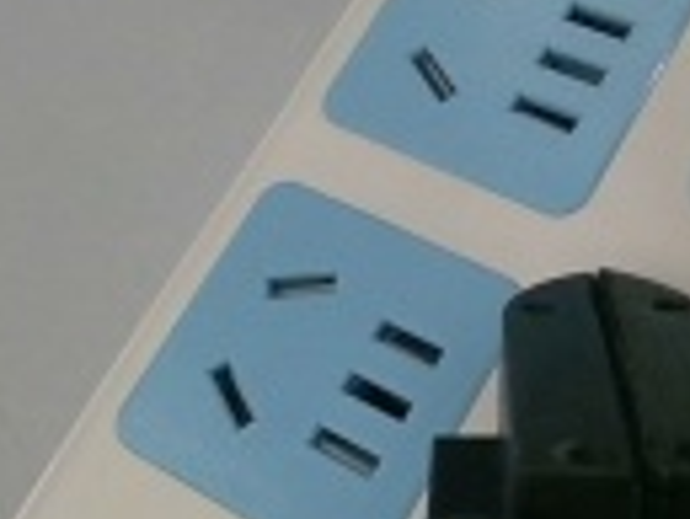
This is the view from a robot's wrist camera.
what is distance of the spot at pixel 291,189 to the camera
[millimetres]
around 131 millimetres

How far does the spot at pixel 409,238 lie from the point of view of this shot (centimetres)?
around 12.4 centimetres

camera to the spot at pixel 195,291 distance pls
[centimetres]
around 13.0 centimetres

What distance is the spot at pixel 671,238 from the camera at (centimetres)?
around 11.5 centimetres

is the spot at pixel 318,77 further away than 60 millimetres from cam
yes

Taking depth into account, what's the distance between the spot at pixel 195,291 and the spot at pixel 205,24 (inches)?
around 2.6 inches

